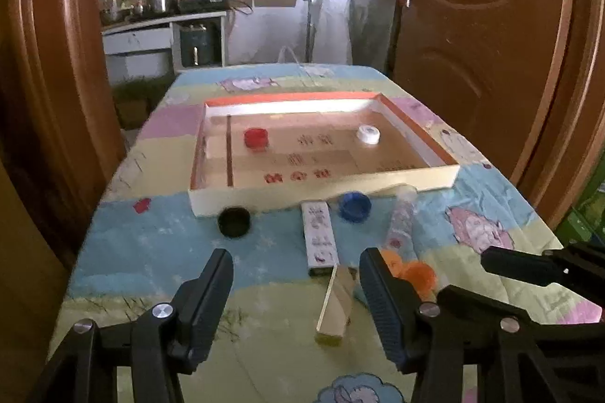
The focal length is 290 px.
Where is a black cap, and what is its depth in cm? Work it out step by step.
Position in the image: (234, 221)
Edge pixels: (217, 222), (250, 222)
Apparent size = 250 - 217 = 33 px
Physical size: about 3.0 cm
Depth = focal length * physical size / apparent size = 290 * 3.0 / 33 = 26.4 cm
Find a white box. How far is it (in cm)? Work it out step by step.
Position in the image: (319, 240)
Edge pixels: (304, 237), (333, 233)
Apparent size = sqrt((333 - 304)^2 + (237 - 233)^2) = 29 px
Physical size: about 2.6 cm
Depth = focal length * physical size / apparent size = 290 * 2.6 / 29 = 26.0 cm
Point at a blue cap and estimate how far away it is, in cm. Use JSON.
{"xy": [354, 206], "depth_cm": 27.6}
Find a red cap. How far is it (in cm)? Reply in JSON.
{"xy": [256, 137], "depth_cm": 34.6}
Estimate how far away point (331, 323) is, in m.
0.171
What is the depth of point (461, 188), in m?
0.318
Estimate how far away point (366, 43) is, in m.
1.627
